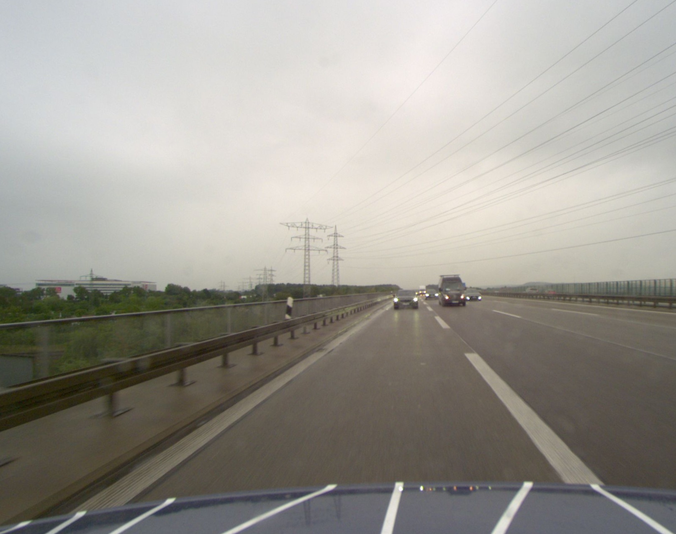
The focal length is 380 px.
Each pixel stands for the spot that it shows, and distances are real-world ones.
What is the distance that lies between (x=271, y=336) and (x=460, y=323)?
11121 millimetres

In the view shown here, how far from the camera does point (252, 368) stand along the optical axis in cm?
783

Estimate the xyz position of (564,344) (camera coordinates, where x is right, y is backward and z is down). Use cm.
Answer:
(660, -1009, 224)

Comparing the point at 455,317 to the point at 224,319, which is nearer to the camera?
the point at 224,319

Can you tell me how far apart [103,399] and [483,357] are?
7504 mm

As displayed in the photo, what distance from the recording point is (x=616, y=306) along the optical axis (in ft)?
79.6

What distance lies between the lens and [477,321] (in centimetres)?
1793

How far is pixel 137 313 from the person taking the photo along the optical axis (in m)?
46.0

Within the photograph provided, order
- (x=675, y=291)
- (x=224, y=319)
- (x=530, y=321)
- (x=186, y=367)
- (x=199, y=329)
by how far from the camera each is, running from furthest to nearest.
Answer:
(x=675, y=291), (x=530, y=321), (x=224, y=319), (x=199, y=329), (x=186, y=367)

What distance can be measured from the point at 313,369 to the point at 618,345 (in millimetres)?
8322

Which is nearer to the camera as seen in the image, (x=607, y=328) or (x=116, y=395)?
(x=116, y=395)

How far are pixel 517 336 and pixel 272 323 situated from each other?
26.4 ft

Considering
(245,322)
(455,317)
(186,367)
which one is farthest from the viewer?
(455,317)

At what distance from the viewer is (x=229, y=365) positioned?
799cm

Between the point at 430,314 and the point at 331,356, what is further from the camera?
the point at 430,314

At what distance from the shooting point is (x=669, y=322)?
13.9 metres

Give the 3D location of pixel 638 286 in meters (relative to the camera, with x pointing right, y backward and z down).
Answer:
(45.36, -50.97, 2.69)

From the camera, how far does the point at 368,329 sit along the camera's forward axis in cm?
1541

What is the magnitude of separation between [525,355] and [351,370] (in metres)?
4.41

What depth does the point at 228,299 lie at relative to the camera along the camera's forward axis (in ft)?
189

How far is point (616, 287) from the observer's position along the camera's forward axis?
56.8m

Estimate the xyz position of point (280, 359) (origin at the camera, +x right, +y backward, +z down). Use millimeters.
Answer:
(-1234, -8761, 2088)

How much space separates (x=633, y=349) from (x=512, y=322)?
25.9 feet
